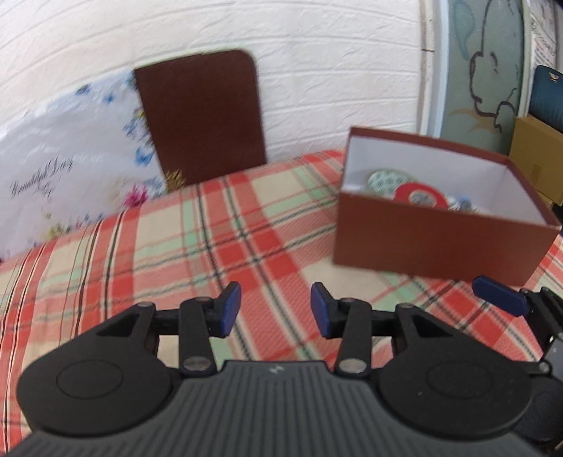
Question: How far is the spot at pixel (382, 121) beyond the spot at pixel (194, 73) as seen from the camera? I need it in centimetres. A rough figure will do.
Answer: The spot at pixel (382, 121) is farther by 24 centimetres.

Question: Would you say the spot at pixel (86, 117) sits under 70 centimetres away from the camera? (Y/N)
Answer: Y

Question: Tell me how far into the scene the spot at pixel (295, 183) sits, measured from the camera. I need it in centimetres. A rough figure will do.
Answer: That's 43 centimetres.

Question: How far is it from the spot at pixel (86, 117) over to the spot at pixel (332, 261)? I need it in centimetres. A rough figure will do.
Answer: approx 44 centimetres

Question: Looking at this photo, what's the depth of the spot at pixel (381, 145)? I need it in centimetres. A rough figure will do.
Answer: The spot at pixel (381, 145) sits about 36 centimetres away.

